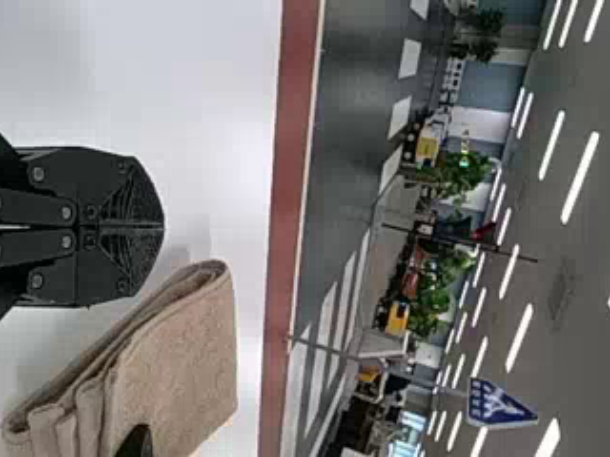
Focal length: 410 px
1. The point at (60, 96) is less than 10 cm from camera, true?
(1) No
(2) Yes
(1)
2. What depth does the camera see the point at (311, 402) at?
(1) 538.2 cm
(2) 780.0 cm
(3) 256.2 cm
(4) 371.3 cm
(1)
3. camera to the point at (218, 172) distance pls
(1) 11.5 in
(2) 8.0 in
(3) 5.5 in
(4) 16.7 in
(4)
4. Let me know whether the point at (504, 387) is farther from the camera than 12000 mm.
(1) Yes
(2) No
(2)
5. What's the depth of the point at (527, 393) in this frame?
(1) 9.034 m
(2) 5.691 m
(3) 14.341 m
(2)
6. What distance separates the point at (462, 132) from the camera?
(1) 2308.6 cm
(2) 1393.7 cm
(2)
